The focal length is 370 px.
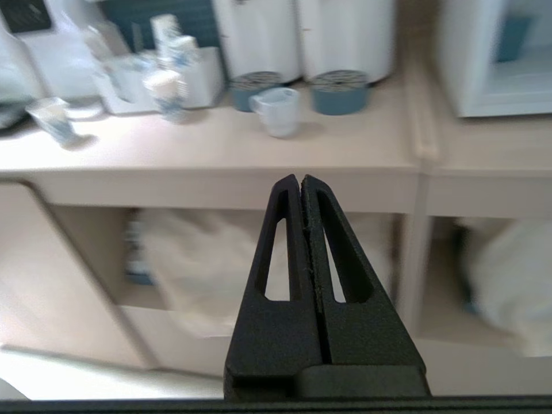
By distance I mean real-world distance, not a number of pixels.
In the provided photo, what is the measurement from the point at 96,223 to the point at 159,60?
472 mm

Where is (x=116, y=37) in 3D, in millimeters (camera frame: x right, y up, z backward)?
(-407, 431, -946)

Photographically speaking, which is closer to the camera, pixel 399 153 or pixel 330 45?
pixel 399 153

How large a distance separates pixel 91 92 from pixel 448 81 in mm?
883

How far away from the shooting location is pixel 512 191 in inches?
23.01

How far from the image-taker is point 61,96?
1038 mm

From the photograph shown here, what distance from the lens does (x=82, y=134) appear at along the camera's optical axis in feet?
2.924

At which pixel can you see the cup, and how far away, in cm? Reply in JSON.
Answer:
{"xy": [276, 111], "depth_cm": 68.9}

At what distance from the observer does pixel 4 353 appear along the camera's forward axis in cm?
153.1

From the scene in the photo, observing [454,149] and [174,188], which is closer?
[454,149]

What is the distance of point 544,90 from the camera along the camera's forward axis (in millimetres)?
617

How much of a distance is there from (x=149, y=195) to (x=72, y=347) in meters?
0.949

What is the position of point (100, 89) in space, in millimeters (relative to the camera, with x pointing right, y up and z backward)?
(-430, 287, -912)

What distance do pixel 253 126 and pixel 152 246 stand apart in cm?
50.1

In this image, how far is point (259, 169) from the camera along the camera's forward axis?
2.162 ft

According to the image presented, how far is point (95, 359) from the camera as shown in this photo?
1384mm

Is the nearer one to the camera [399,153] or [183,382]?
[399,153]

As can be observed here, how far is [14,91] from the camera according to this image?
39.73 inches
